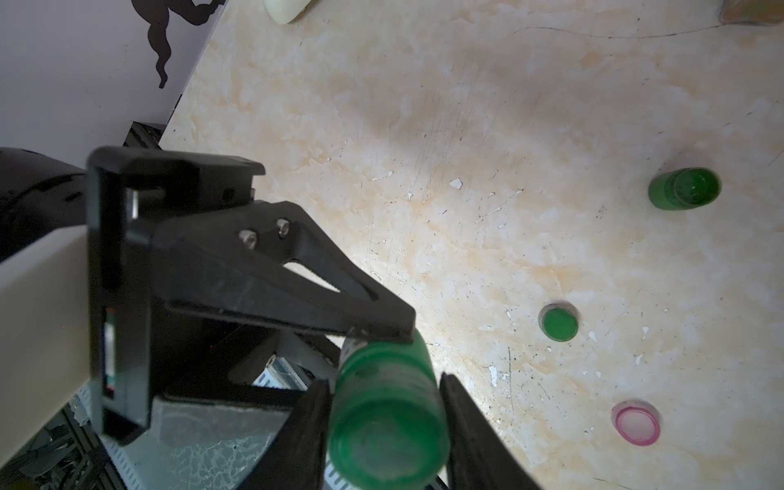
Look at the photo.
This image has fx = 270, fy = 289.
> If the camera's far clipping plane were pulled steadily inward, which of the green jar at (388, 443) or the green lid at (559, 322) would get clipped first?
(a) the green lid
(b) the green jar
(a)
> If a caption for this image read 'the green jar is on the right, the green lid is on the left', would the caption contain an error?
(a) no
(b) yes
(b)
> Which direction, right or left, do you sweep the green lid to get it farther from the gripper, as the camera sees it?
(a) right
(b) left
(a)
